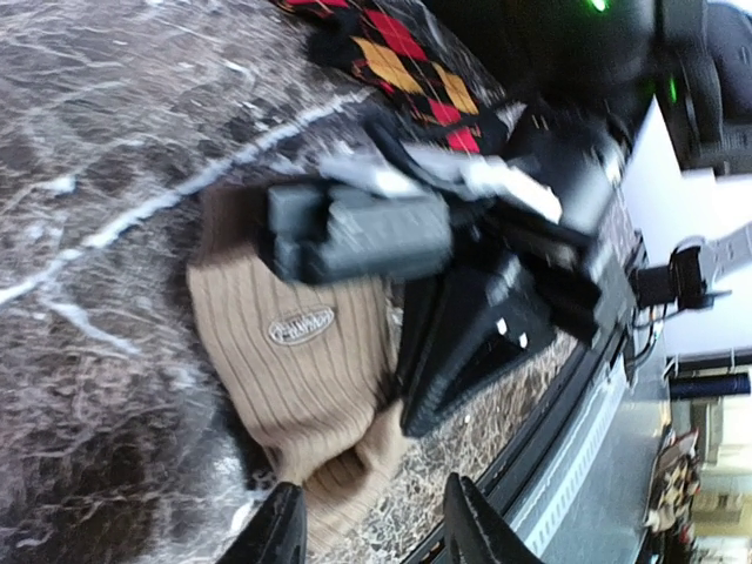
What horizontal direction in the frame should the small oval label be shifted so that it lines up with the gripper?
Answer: Right
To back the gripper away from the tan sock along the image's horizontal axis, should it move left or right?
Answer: Right
